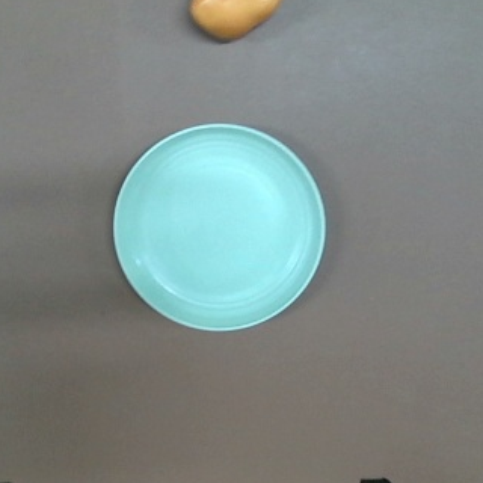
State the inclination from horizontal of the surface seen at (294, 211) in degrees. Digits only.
13
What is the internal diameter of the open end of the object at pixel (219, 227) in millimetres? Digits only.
184
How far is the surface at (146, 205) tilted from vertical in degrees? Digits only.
78
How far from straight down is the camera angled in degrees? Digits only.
12
